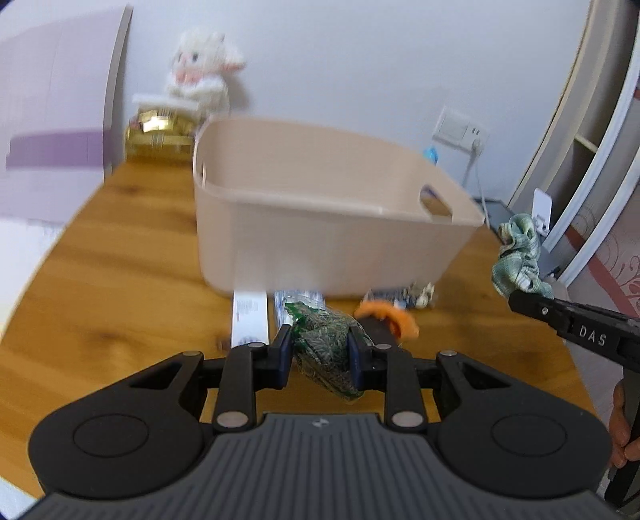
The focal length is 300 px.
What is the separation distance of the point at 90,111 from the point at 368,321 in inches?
27.24

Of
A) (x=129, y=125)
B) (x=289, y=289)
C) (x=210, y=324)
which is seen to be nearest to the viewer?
(x=210, y=324)

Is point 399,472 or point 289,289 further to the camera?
point 289,289

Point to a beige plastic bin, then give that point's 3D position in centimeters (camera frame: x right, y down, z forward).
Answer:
[320,225], at (0.0, -2.6, 21.9)

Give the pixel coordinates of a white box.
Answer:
[249,315]

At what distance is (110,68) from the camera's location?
41.3 centimetres

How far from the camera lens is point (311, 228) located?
0.722 feet

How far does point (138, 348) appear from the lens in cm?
20.9

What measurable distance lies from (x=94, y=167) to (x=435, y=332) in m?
0.74

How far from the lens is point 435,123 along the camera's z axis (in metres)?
0.68

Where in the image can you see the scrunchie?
[520, 255]

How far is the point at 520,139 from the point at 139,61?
3.499ft

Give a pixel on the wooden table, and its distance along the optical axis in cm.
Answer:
(119, 255), 27.3 cm

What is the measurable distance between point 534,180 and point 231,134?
0.97 metres

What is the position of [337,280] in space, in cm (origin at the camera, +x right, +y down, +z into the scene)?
(1.5, 1.8, 27.5)

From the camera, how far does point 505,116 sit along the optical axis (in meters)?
0.67

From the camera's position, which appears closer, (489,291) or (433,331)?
(433,331)

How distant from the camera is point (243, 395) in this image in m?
0.07

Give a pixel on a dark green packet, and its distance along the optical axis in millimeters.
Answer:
(327, 347), 138 millimeters

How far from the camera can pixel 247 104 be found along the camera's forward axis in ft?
1.99

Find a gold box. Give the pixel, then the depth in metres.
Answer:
[159, 135], 0.411 metres

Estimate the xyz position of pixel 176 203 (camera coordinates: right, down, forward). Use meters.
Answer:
(-0.194, -0.077, 0.363)

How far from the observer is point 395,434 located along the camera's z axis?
5.5 centimetres
